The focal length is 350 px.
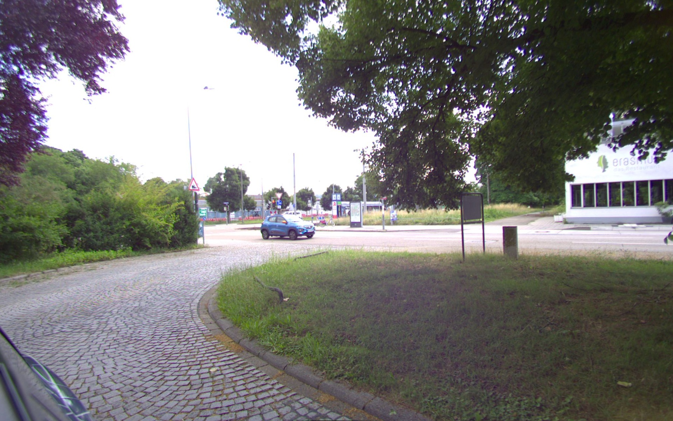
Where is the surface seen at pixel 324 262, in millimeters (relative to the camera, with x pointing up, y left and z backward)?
(-1609, 210, -10887)

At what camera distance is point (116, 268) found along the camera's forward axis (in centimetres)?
1291

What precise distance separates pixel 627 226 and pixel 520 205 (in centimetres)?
6274

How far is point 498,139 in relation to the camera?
26.0 ft

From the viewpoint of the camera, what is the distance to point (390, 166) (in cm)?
868

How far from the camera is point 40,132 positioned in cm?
1230

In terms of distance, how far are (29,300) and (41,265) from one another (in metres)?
5.13

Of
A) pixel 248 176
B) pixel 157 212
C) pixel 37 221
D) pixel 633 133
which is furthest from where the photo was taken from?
pixel 248 176

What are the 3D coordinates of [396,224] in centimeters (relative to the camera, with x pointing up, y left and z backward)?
(-137, -605, -3244)

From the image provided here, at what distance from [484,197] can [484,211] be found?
1.19 feet

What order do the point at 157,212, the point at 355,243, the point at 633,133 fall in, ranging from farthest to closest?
the point at 355,243, the point at 157,212, the point at 633,133

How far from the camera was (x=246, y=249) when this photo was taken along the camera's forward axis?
59.6 ft

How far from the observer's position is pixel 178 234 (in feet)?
56.7

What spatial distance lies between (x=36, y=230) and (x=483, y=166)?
43.1ft

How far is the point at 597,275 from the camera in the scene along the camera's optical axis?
6.66 meters

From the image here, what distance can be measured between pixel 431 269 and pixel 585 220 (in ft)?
64.6

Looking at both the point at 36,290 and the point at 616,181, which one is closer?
the point at 36,290

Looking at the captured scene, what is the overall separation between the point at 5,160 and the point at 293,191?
43.1 m

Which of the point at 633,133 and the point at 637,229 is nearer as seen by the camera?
the point at 633,133

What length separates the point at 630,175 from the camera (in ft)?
69.2

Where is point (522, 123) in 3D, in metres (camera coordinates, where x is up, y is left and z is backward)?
(1.93, -4.41, -8.08)

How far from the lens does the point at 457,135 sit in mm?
9186

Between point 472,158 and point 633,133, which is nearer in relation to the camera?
point 633,133
